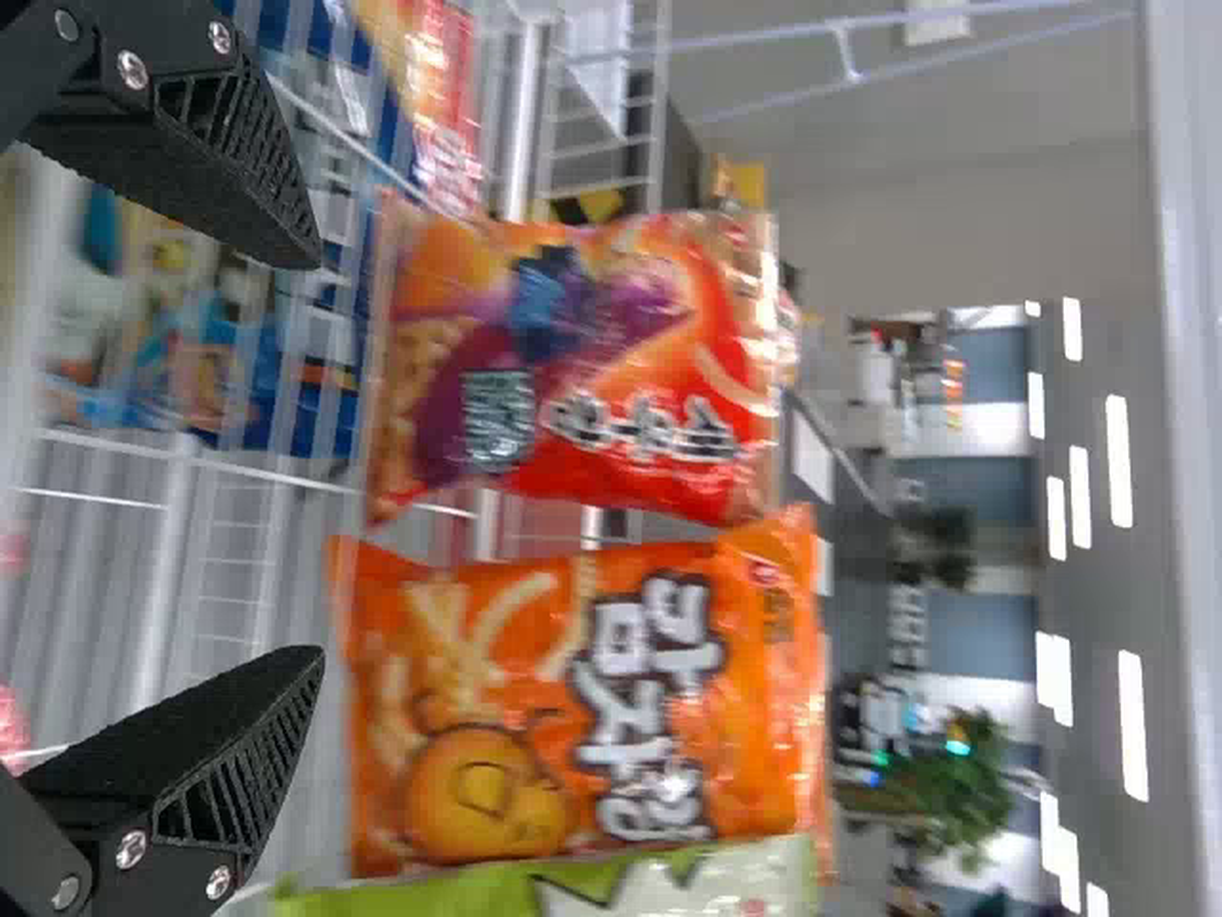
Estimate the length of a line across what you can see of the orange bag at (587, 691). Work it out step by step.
Actual span ≈ 21.1 cm
Endpoints: (352, 708), (824, 675)
Span in pixels = √((824 − 352)² + (708 − 675)²) = 473 px
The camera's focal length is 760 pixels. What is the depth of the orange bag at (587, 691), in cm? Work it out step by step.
Distance from the camera = focal length × actual span ÷ span in pixels = 760 × 21.1 ÷ 473 = 33.9 cm
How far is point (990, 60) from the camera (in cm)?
137.8
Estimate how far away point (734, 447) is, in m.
0.353
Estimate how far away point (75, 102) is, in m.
0.099
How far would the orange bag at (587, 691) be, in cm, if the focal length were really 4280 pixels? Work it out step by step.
Distance from the camera = focal length × actual span ÷ span in pixels = 4280 × 21.1 ÷ 473 = 190.9 cm
